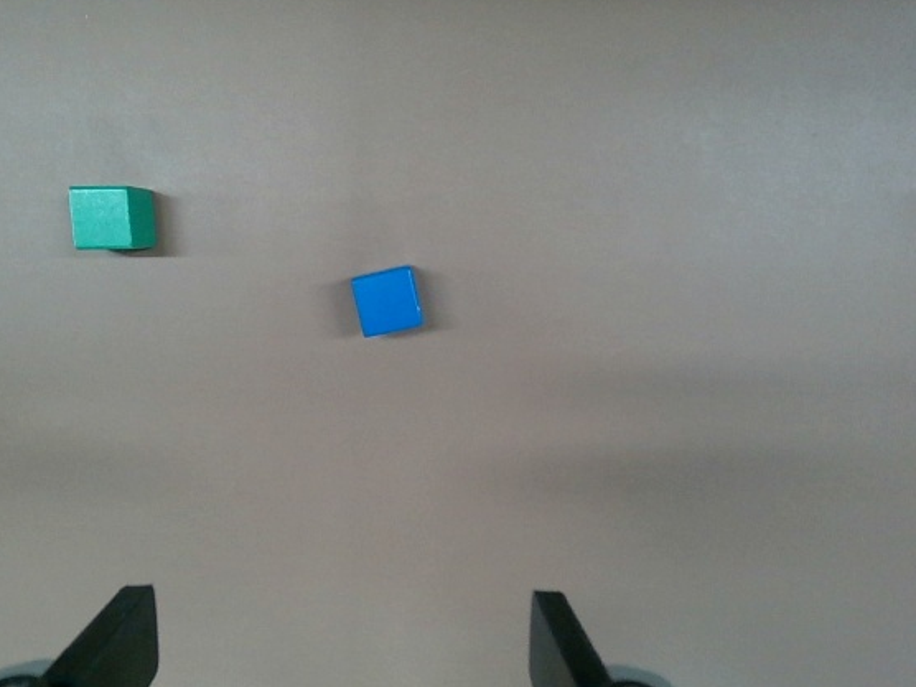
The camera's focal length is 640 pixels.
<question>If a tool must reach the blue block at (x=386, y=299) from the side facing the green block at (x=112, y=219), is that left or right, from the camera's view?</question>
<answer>Left</answer>
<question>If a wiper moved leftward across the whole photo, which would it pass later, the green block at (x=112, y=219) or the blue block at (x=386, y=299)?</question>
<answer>The green block</answer>
